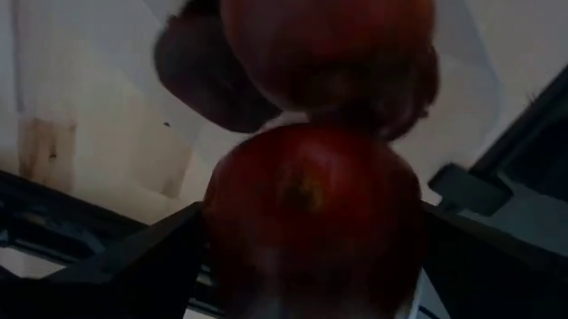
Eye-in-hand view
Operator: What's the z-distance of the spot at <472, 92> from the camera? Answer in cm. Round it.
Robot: 21 cm
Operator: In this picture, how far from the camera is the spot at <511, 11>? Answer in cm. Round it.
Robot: 18 cm
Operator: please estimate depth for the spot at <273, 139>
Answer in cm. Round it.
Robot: 8 cm
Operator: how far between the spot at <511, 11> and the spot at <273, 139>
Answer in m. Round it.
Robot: 0.20 m
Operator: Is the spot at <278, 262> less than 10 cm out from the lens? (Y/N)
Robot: Y
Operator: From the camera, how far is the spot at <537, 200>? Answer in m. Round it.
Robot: 0.25 m
